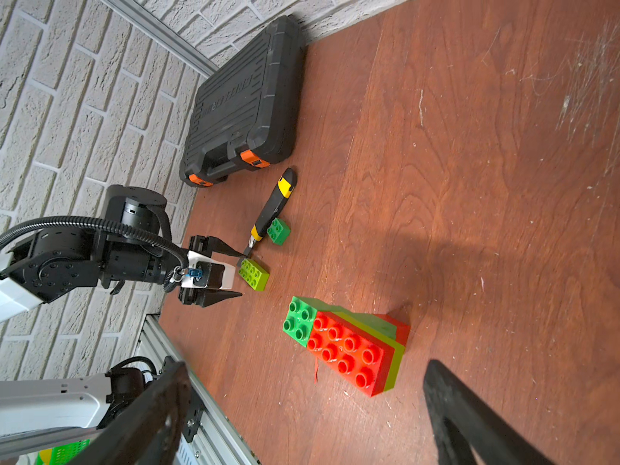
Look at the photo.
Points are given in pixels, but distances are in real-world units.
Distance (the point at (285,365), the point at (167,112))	70.0 centimetres
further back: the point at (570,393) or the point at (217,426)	The point at (217,426)
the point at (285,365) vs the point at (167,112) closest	The point at (285,365)
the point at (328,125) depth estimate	45.2 centimetres
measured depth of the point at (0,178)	52.7 centimetres
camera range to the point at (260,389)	42.7 centimetres
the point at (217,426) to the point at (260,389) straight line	13.0 centimetres
